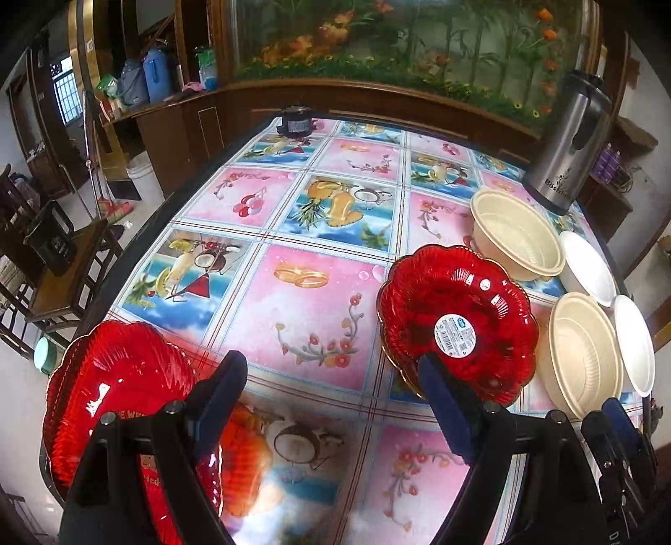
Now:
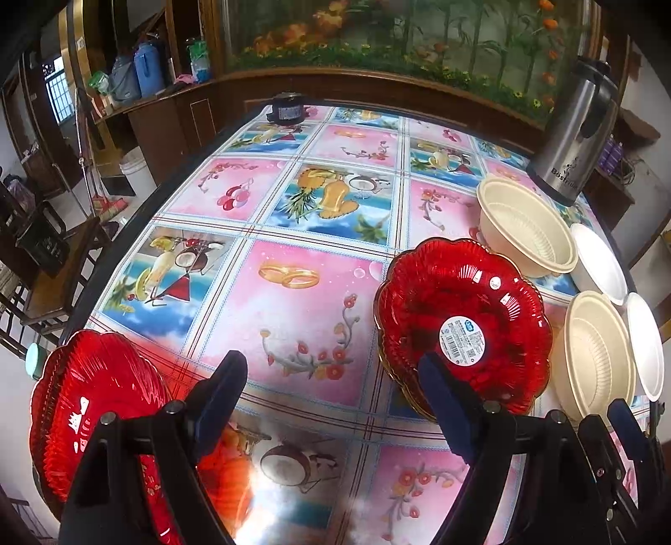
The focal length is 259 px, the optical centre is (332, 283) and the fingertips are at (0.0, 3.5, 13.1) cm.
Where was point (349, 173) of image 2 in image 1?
[355, 185]
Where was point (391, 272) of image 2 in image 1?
[392, 274]
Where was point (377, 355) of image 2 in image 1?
[379, 345]
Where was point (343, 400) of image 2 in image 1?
[349, 385]
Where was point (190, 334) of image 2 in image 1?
[210, 327]
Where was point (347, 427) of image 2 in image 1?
[353, 409]
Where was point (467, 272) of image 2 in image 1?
[460, 275]
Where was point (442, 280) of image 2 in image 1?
[437, 282]
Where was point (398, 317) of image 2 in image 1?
[398, 313]
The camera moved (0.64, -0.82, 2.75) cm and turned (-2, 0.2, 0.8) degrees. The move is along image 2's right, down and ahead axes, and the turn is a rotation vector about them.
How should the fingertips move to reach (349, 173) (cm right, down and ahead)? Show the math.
Same point in image 1: (355, 185)
Lens distortion: small
Corrected for the turn = (355, 185) rotated by (2, -0.2, -0.8) degrees = (353, 174)
Parallax in x = 353 − 349 = 4 px, too small to triangulate
Depth by eye ≈ 30.7 cm
Right of the camera ≈ 2.3 cm
Down from the camera ≈ -14.0 cm
From the fingertips = (right, down, depth) − fingertips = (2.3, -14.0, 30.7) − (0.0, 3.5, 13.1) = (2.3, -17.5, 17.6) cm
Between the fingers? no
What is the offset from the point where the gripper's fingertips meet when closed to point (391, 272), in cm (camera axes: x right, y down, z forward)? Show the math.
Same point in image 1: (392, 274)
Lens distortion: small
Corrected for the turn = (392, 274) rotated by (2, -0.2, -0.8) degrees = (391, 264)
Parallax in y = 264 − 272 = -8 px, too small to triangulate
Depth by eye ≈ 19.0 cm
Right of the camera ≈ 4.5 cm
Down from the camera ≈ -0.9 cm
From the fingertips = (right, down, depth) − fingertips = (4.5, -0.9, 19.0) − (0.0, 3.5, 13.1) = (4.5, -4.4, 5.9) cm
Between the fingers? no
